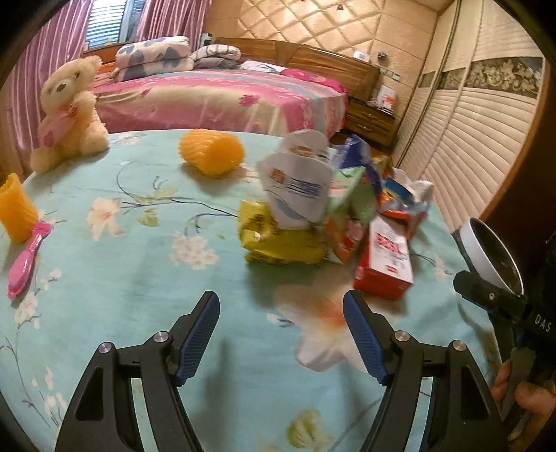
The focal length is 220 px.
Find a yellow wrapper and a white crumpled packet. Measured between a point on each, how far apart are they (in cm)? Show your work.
Yellow wrapper: at (278, 240), depth ≈ 16.8 cm
White crumpled packet: at (295, 184), depth ≈ 14.6 cm
Offset across the image ≈ 4.0 cm
Depth offset = 16.8 - 14.6 = 2.2 cm
Straight-line distance = √(offset across the image² + depth offset²) = √(4.0² + 2.2²) = 4.6 cm
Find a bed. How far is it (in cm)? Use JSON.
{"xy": [222, 94], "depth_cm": 64.7}
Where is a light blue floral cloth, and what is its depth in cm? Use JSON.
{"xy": [139, 264], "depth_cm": 16.4}
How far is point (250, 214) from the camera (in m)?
0.169
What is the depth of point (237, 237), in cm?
20.9
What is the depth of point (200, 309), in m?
0.092
